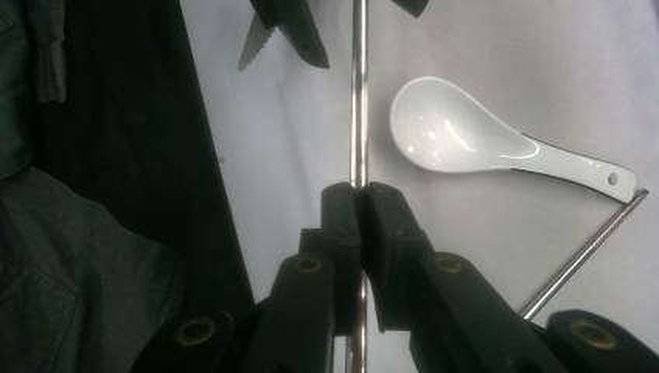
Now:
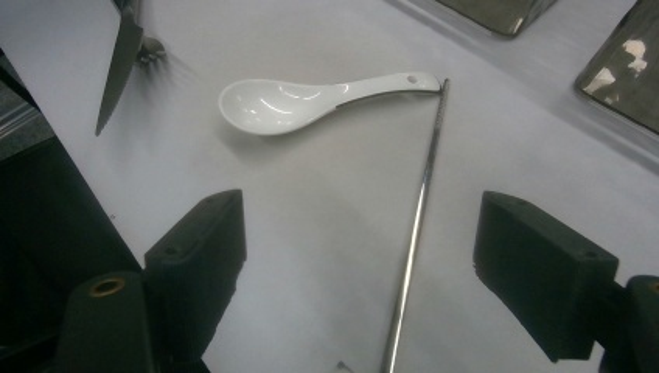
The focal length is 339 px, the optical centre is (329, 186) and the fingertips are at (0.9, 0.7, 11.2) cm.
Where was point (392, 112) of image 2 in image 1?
[559, 196]
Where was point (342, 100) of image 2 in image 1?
[522, 165]
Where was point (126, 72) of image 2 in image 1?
out of view
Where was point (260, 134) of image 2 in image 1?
[410, 160]
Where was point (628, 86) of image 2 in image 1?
out of view
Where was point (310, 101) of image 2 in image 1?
[484, 141]
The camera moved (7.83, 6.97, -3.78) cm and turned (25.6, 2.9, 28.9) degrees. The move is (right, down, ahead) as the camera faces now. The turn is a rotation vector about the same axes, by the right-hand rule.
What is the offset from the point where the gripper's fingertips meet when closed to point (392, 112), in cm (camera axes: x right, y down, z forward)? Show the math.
Same point in image 1: (559, 196)
Lens distortion: small
Corrected for the turn = (559, 196) rotated by (-25.6, -2.9, -28.9) degrees = (557, 233)
Parallax in x = 557 - 392 = 165 px
Pixels from centre = 557 - 329 = 228 px
Depth = (focal length * move right - pixels from centre * move ahead) / parallax = (339 * 7.83 - 228 * (-3.78)) / 165 = (2654.37 - (-861.84)) / 165 = 3516.21 / 165 = 21.3 cm
Right of the camera = (x - centre x) * depth / focal length = (392 - 329) * 21.3 / 339 = 4.0 cm
Down from the camera = (y - centre y) * depth / focal length = (112 - 186) * 21.3 / 339 = -4.6 cm
From the fingertips = (right, down, depth) - fingertips = (4.0, -4.6, 21.3) - (0.9, 0.7, 11.2) = (3.1, -5.3, 10.1) cm
Between the fingers? no
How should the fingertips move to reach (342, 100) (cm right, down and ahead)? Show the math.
Same point in image 1: (522, 165)
Lens distortion: small
Corrected for the turn = (522, 165) rotated by (-25.6, -2.9, -28.9) degrees = (506, 225)
Parallax in x = 506 - 342 = 164 px
Pixels from centre = 506 - 329 = 177 px
Depth = (focal length * move right - pixels from centre * move ahead) / parallax = (339 * 7.83 - 177 * (-3.78)) / 164 = (2654.37 - (-669.06)) / 164 = 3323.43 / 164 = 20.3 cm
Right of the camera = (x - centre x) * depth / focal length = (342 - 329) * 20.3 / 339 = 0.8 cm
Down from the camera = (y - centre y) * depth / focal length = (100 - 186) * 20.3 / 339 = -5.1 cm
From the fingertips = (right, down, depth) - fingertips = (0.8, -5.1, 20.3) - (0.9, 0.7, 11.2) = (-0.1, -5.8, 9.1) cm
Between the fingers? no
